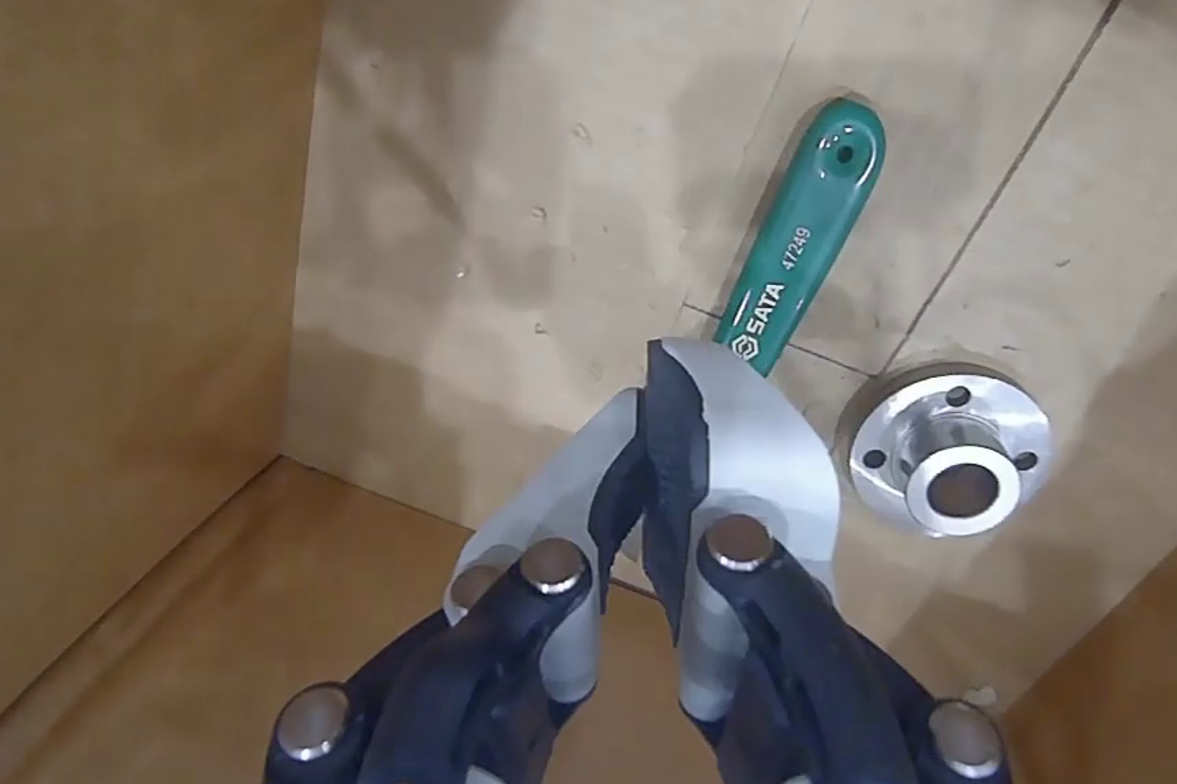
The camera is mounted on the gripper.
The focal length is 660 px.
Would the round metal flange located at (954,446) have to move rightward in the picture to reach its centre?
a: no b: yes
a
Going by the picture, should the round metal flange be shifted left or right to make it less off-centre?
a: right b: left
b
